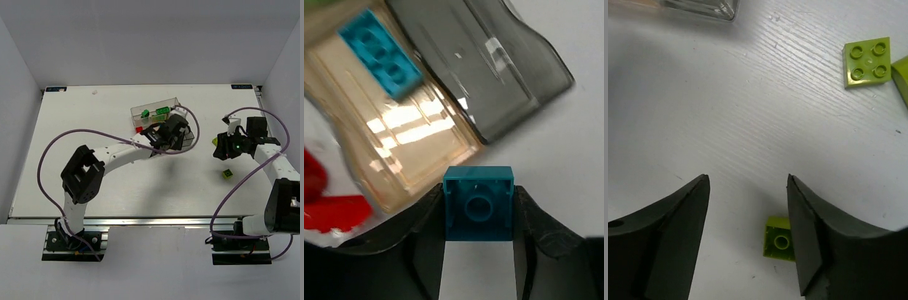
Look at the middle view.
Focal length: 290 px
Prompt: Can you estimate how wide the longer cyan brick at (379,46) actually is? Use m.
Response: 0.03

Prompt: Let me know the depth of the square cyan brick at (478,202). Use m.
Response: 0.13

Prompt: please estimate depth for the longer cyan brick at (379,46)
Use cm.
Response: 22

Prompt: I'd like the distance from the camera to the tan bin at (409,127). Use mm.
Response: 249

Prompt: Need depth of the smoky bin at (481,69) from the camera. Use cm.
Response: 25

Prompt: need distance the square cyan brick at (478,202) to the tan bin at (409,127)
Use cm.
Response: 14

